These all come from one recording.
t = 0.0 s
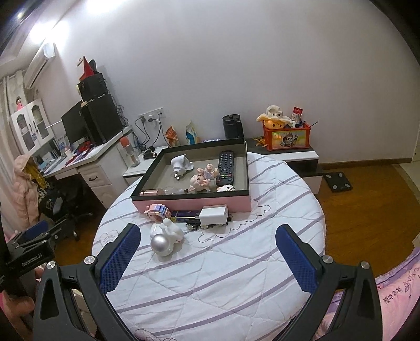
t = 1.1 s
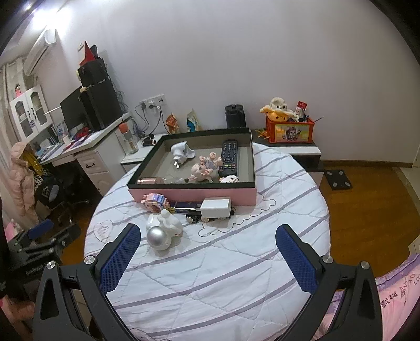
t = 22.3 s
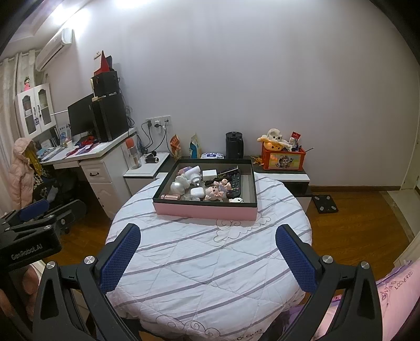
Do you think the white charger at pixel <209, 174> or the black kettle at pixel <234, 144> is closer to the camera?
The white charger is nearer.
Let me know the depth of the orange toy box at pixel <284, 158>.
Roughly 110.6 centimetres.
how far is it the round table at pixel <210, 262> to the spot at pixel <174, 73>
Somewhere around 131.7 centimetres.
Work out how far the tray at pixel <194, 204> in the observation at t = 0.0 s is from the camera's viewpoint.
Its depth is about 33.8 centimetres.
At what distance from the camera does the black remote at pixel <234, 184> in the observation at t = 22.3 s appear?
Around 51.4 centimetres.
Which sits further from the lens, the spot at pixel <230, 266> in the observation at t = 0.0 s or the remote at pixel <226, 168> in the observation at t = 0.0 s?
The remote at pixel <226, 168> in the observation at t = 0.0 s is more distant.
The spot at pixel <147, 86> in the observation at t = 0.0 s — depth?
Close to 110.2 centimetres.
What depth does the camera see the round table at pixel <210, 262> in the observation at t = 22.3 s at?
Close to 31.8 centimetres.
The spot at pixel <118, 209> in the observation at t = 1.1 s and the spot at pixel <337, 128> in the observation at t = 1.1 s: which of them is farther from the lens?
I'd go with the spot at pixel <337, 128> in the observation at t = 1.1 s.
